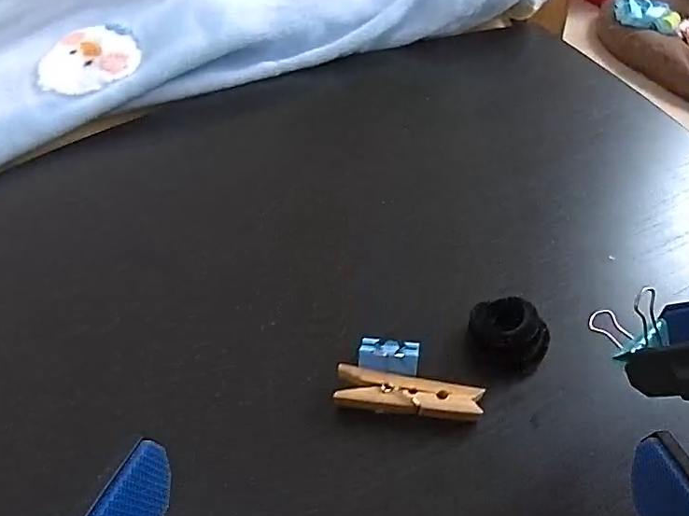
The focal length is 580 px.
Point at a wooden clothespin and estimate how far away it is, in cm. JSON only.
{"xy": [381, 392], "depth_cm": 22.9}
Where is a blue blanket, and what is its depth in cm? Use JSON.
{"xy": [18, 25], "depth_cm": 44.0}
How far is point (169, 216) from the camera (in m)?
0.31
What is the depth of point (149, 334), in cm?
25.6
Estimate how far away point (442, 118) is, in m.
0.38
